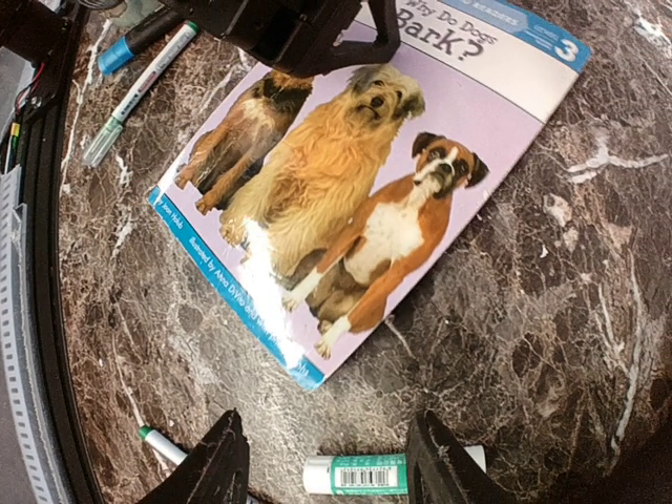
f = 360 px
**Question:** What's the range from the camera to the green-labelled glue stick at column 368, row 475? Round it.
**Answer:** 0.14 metres

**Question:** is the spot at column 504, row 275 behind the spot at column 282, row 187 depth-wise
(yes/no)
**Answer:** no

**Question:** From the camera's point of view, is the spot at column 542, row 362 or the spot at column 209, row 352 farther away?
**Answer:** the spot at column 209, row 352

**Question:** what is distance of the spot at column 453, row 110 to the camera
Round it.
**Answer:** 0.15 metres

